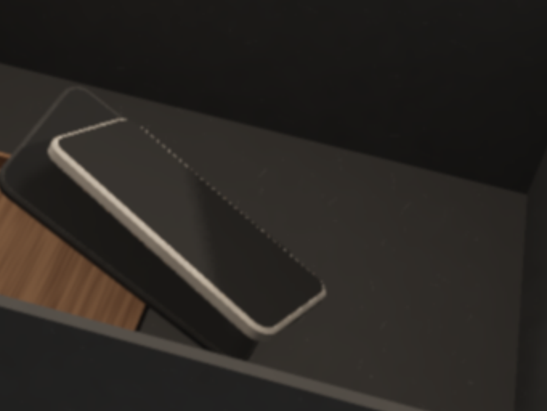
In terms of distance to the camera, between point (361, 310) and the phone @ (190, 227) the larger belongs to point (361, 310).
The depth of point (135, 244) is 56.2 cm.
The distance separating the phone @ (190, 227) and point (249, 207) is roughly 12.8 cm.
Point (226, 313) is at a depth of 49.7 cm.
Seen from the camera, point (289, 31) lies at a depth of 63.8 cm.
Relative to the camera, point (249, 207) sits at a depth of 65.1 cm.
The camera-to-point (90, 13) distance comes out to 66.1 cm.
